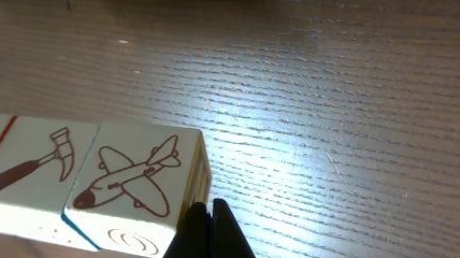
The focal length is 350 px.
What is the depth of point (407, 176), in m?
0.16
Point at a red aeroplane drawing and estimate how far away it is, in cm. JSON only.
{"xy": [128, 177], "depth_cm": 9.2}
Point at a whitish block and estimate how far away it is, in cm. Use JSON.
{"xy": [23, 187], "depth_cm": 9.4}
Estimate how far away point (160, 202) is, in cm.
8.7
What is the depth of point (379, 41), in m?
0.14
